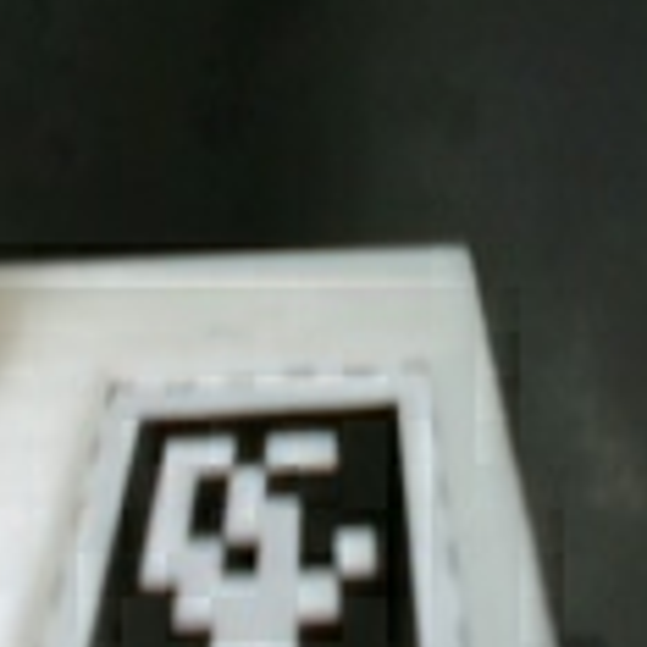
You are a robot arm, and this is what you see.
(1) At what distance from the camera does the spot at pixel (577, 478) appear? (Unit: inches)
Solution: 5.7
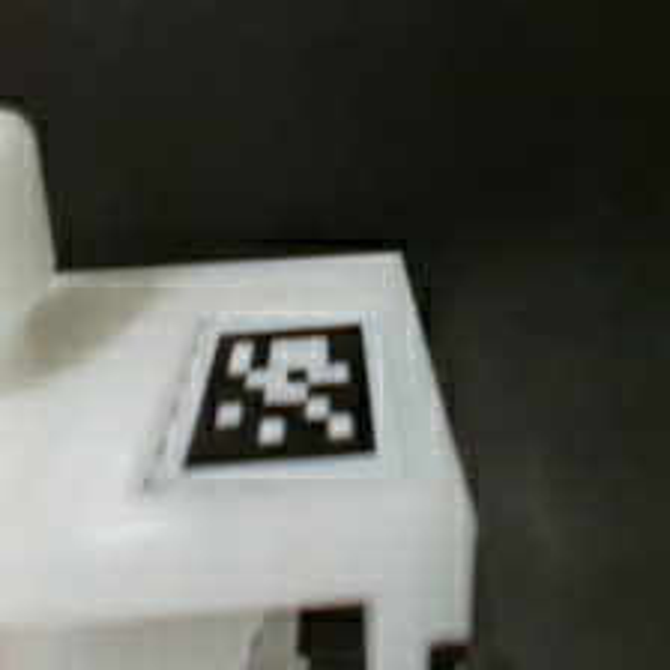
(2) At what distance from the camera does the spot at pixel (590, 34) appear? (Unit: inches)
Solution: 3.5
